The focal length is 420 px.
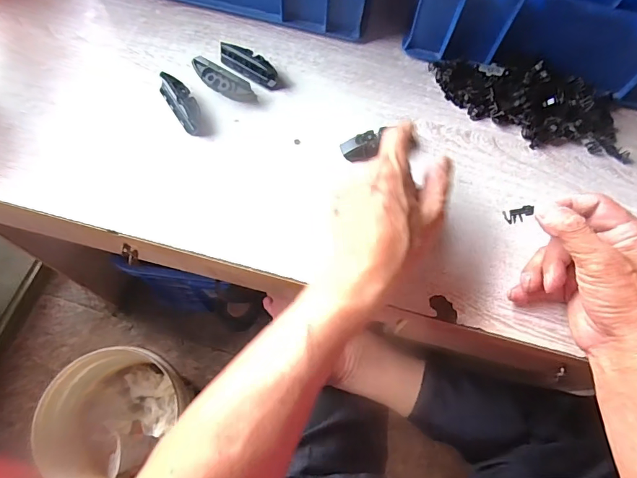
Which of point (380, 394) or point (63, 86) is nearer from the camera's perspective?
point (63, 86)

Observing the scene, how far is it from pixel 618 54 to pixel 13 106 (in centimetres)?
60.2

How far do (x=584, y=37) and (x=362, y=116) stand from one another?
0.225 meters

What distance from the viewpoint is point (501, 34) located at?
41.8 cm

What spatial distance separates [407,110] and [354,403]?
0.366 metres

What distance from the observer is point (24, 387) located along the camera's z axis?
1071mm

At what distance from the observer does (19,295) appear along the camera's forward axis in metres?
1.078

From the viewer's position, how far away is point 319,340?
293 mm

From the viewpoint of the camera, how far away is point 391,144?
0.326 meters

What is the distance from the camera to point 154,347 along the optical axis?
1085 millimetres

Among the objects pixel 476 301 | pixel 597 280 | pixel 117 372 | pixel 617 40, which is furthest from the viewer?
pixel 117 372

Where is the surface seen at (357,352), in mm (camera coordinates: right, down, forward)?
(49, 140, 523)

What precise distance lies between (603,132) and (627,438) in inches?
11.98

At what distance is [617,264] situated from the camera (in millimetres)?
289

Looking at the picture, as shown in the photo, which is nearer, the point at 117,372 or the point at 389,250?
the point at 389,250

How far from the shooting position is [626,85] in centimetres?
43.6

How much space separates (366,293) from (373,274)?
0.015 m

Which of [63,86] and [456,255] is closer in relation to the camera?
[456,255]

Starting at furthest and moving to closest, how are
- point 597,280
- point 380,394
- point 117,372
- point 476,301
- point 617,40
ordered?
1. point 117,372
2. point 380,394
3. point 617,40
4. point 476,301
5. point 597,280

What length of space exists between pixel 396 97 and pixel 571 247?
0.236m

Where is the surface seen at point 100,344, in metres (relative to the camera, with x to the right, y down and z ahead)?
(-0.571, 0.276, 1.108)

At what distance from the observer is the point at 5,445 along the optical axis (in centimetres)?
103.4

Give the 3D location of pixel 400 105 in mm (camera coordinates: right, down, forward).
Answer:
(86, -141, 445)
